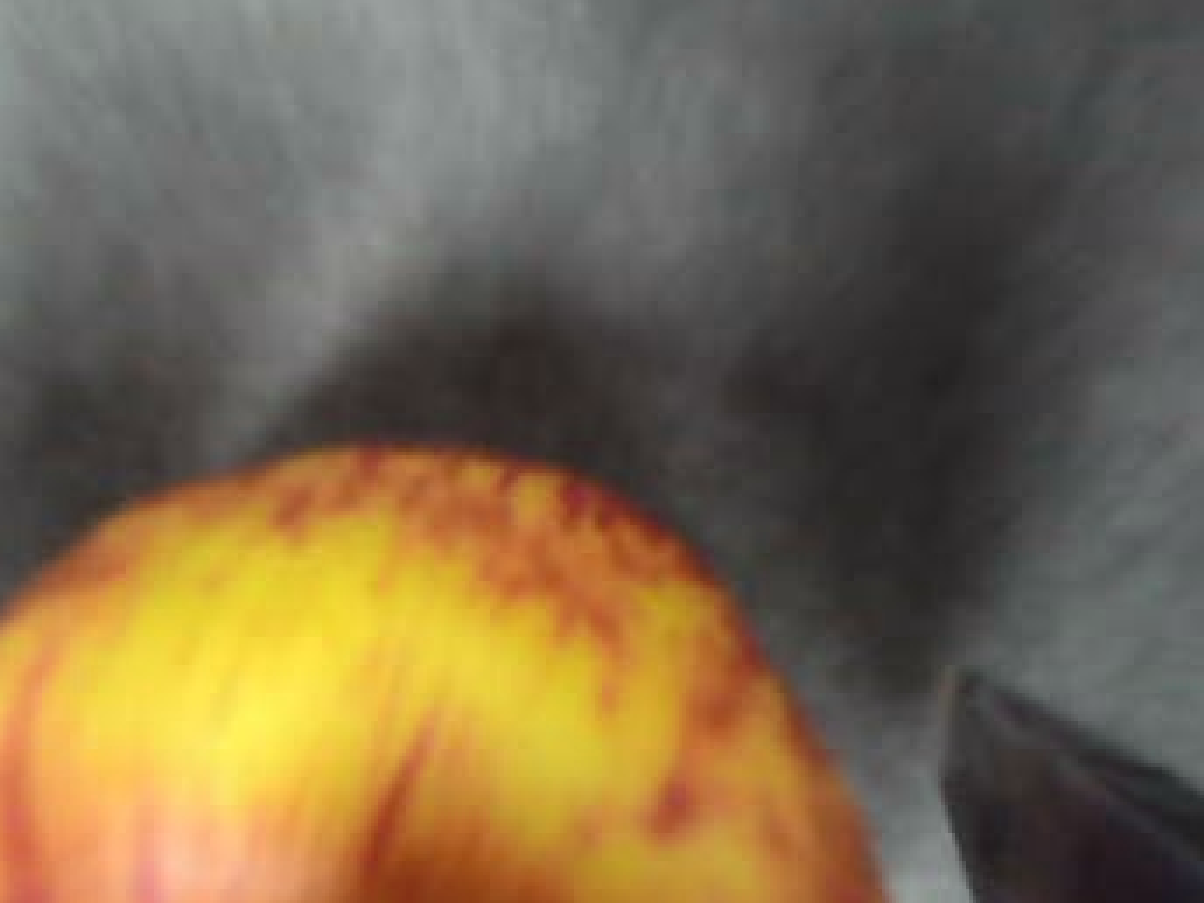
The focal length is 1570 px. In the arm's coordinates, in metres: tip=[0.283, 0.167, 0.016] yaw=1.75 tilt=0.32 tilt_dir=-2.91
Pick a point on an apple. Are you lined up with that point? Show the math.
Apple: pixel (348, 873)
Going straight down, the gripper lands at: (404, 712)
Offset right in the picture: about -0.003 m
Offset up in the picture: about 0.006 m (measured parallel to the ground, though from here the point appears below the landing spot)
Picture right, in the arm's axes = (cos(yaw), sin(yaw)) = (cos(1.75), sin(1.75)) = (-0.178, 0.984)
Picture up, in the arm's axes = (-sin(yaw), cos(yaw)) = (-0.984, -0.178)
Move = offset right * picture right + offset up * picture up = -0.003 * (-0.178, 0.984) + 0.006 * (-0.984, -0.178) = (-0.005, -0.004) m
Goal = tip + move = (0.283, 0.167) + (-0.005, -0.004) = (0.278, 0.163) m
Distance to move = sqrt((-0.005)^2 + (-0.004)^2) = 0.006 m
Lined up (within 0.02 m)? 0.006 < 0.02, so yes
